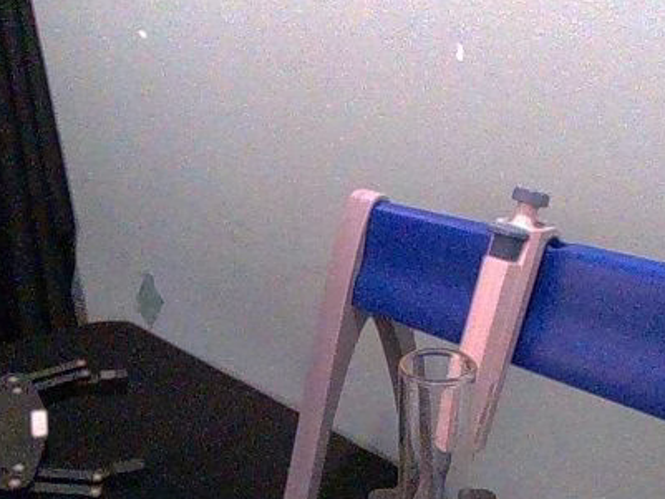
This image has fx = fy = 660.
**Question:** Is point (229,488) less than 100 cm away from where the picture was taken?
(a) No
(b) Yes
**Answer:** b

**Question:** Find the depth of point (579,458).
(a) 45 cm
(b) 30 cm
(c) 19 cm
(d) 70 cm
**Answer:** a

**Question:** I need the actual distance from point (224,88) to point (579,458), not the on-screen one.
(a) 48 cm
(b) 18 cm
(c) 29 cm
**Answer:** a

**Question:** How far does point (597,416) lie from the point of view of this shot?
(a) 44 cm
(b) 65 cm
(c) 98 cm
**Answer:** a

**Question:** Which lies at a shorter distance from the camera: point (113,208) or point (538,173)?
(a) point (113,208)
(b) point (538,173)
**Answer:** b

